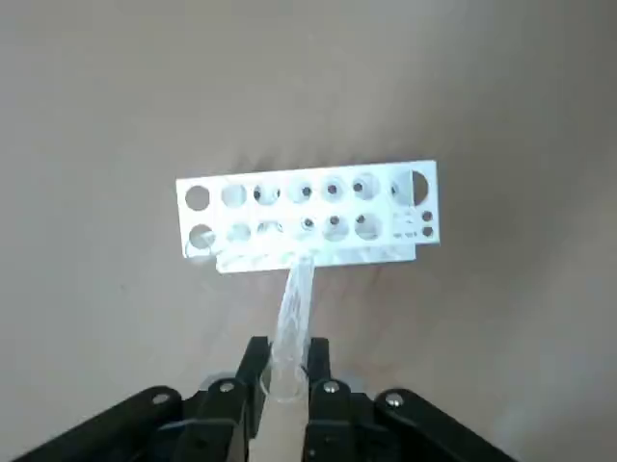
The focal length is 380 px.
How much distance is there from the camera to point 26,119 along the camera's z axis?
1.366ft

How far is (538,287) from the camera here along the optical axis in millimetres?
405

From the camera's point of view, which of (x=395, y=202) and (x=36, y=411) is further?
(x=36, y=411)

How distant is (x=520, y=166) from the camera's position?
0.39 meters

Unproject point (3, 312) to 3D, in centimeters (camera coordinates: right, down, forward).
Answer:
(-36.8, 9.1, 44.5)

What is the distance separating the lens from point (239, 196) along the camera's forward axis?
314 mm

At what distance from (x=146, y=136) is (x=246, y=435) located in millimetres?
380

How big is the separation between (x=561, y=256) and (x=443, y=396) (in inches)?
7.94

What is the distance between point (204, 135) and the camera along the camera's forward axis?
1.334 ft

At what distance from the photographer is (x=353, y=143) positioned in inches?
15.70

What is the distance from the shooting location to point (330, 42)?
38.9 cm

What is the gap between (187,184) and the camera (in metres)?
0.31

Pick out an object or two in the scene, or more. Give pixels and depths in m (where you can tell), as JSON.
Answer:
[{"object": "clear test tube", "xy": [294, 309]}, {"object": "white rack", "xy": [308, 212], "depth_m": 0.310}]

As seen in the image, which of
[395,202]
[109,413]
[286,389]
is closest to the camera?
[109,413]

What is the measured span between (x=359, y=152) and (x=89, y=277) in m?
0.34

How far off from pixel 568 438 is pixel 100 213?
1.940 feet

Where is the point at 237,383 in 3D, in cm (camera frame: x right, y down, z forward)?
(-2.2, 4.4, 11.2)

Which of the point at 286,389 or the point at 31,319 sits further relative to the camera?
the point at 31,319
